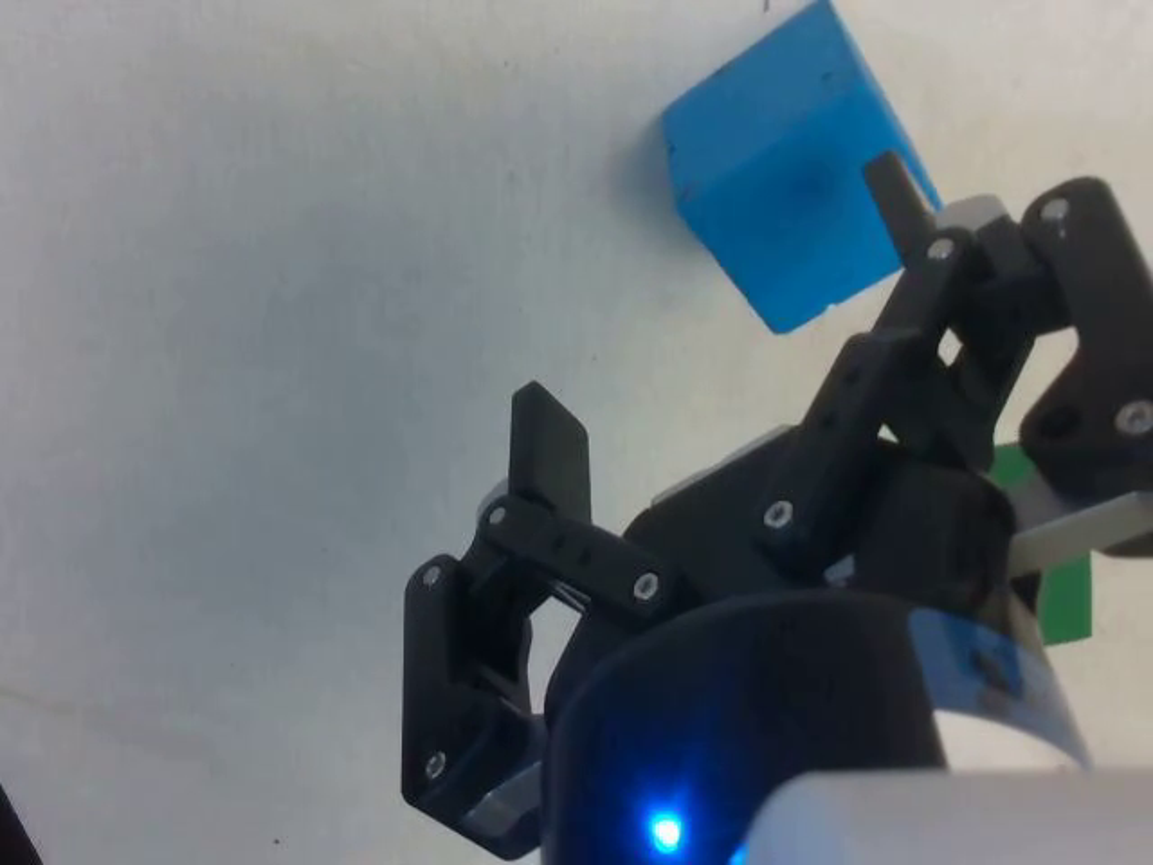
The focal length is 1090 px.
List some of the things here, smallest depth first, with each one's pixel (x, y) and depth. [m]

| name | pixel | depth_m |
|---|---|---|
| blue cube | [770, 152] | 0.246 |
| green block | [1065, 591] | 0.348 |

